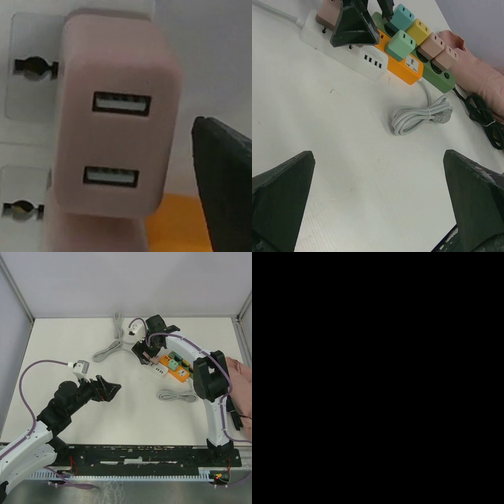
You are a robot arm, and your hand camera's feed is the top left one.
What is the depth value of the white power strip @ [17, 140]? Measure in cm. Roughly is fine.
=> Approximately 17 centimeters.
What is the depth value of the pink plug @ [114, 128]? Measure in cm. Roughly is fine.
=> Approximately 12 centimeters.
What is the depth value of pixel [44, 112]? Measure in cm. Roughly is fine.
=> Approximately 17 centimeters.
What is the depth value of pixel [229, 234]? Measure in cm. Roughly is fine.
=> Approximately 12 centimeters.
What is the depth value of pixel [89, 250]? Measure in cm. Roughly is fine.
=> Approximately 14 centimeters.
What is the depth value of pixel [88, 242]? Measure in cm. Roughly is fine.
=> Approximately 14 centimeters.
